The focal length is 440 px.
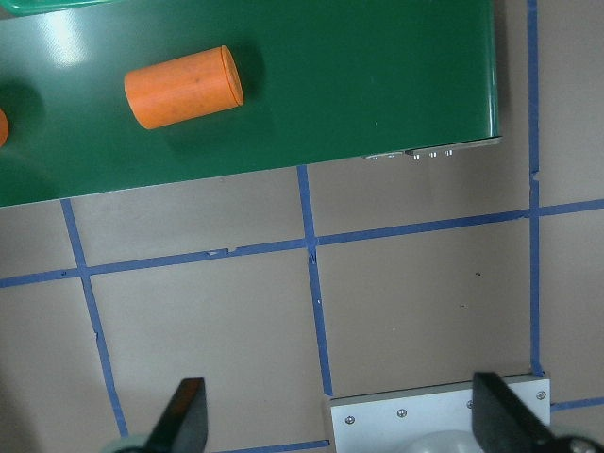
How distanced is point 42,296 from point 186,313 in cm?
15.6

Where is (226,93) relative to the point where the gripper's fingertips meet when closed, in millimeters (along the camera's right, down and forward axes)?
(-71, -160, 178)

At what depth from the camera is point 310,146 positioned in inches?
14.65

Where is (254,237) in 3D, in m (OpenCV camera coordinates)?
(-0.052, 0.011, 0.464)

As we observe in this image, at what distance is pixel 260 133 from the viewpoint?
37.1 cm

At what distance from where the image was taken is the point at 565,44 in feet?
1.392

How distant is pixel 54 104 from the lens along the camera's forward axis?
0.365m

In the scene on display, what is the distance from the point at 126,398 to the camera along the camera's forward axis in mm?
507

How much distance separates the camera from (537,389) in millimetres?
501

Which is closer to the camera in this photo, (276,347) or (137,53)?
(137,53)

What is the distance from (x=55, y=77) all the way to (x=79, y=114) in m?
0.034

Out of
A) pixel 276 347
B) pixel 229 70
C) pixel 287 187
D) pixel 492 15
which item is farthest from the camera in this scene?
pixel 276 347

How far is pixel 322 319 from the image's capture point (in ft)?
1.596

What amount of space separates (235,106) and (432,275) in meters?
0.275

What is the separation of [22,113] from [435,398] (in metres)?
0.499

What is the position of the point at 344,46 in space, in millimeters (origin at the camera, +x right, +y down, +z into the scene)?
(33, -146, 357)

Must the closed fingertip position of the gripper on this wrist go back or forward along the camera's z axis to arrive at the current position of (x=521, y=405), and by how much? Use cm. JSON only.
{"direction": "back", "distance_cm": 3.9}

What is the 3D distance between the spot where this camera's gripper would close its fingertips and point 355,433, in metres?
0.394

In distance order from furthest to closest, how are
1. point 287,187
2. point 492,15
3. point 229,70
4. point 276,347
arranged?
point 276,347 → point 287,187 → point 492,15 → point 229,70

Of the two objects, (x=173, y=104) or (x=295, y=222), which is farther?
(x=295, y=222)

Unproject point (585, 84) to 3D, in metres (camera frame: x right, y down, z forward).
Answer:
(0.279, -0.141, 0.433)

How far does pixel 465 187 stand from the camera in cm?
45.5

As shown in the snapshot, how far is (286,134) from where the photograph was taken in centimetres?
37.1

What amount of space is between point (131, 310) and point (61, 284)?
79 mm

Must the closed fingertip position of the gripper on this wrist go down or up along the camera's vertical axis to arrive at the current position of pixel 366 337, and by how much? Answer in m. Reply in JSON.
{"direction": "down", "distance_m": 0.067}

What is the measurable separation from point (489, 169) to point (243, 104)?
258 mm

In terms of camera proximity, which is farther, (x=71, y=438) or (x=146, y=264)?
(x=71, y=438)
